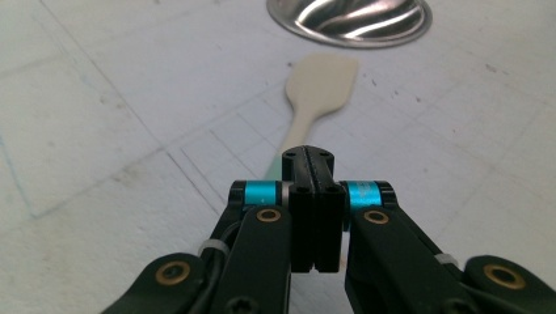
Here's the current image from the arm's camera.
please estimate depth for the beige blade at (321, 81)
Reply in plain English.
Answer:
From the lens, the beige blade at (321, 81) is about 7.6 in away.
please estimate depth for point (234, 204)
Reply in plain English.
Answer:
From the lens, point (234, 204) is about 3.2 in away.
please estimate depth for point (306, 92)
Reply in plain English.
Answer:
From the lens, point (306, 92) is about 7.3 in away.
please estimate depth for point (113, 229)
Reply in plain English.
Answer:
From the lens, point (113, 229) is about 4.9 in away.
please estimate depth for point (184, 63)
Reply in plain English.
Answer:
From the lens, point (184, 63) is about 8.0 in away.
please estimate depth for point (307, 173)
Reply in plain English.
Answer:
From the lens, point (307, 173) is about 3.3 in away.
